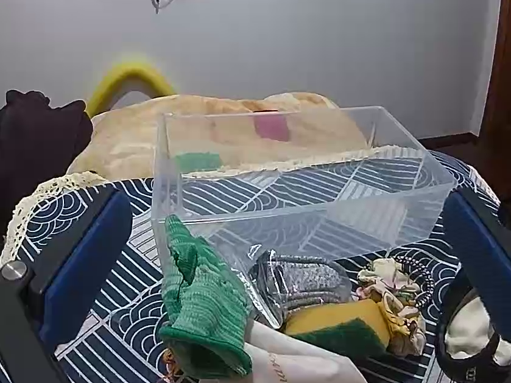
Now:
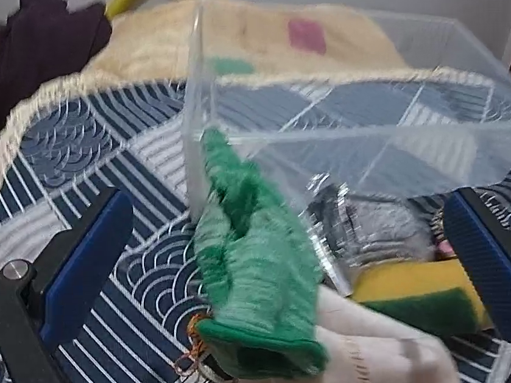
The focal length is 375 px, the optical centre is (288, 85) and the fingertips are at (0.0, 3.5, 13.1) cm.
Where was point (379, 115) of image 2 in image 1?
[319, 193]
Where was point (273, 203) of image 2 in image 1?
[210, 261]
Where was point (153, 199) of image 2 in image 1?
[136, 270]
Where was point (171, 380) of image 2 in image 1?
out of view
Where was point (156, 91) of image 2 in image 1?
[133, 186]
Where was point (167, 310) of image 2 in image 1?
[150, 349]
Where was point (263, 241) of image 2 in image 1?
[201, 284]
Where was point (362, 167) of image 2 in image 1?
[301, 237]
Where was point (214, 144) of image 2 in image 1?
[173, 225]
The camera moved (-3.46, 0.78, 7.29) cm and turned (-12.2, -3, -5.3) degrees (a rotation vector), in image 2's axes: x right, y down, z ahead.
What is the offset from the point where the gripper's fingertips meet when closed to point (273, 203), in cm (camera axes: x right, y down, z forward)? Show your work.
Match in image 1: (210, 261)
Lens distortion: too large to triangulate
Depth ≈ 13.6 cm
Right of the camera = (x - centre x) × depth / focal length = (273 - 288) × 13.6 / 375 = -0.5 cm
Down from the camera = (y - centre y) × depth / focal length = (203 - 85) × 13.6 / 375 = 4.3 cm
From the fingertips = (right, down, depth) - fingertips = (-0.5, 4.3, 13.6) - (0.0, 3.5, 13.1) = (-0.5, 0.8, 0.5) cm
Between the fingers? maybe
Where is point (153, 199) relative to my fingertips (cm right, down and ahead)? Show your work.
Match in image 1: (136, 270)
Lens distortion: too large to triangulate
Depth ≈ 22.6 cm
Right of the camera ≈ -8.8 cm
Down from the camera ≈ 7.4 cm
From the fingertips = (right, down, depth) - fingertips = (-8.8, 7.4, 22.6) - (0.0, 3.5, 13.1) = (-8.8, 3.9, 9.5) cm
Between the fingers? no
